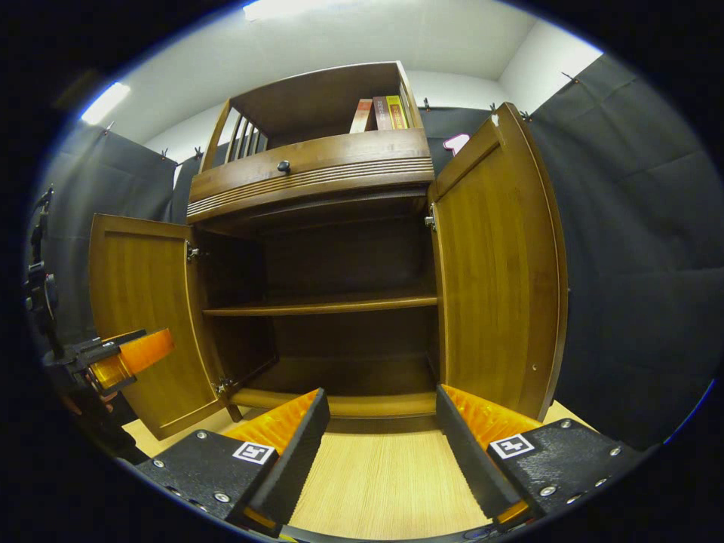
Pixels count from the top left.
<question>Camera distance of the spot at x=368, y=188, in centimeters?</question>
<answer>45.0cm</answer>
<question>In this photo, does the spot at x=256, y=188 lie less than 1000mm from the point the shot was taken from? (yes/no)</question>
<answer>Yes</answer>
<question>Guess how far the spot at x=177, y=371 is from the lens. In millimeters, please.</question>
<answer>385mm</answer>
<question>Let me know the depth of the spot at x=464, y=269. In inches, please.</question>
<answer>12.2in</answer>
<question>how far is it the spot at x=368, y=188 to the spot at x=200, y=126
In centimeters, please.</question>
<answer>187.8cm</answer>
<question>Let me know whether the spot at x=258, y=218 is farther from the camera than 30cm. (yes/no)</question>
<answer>Yes</answer>
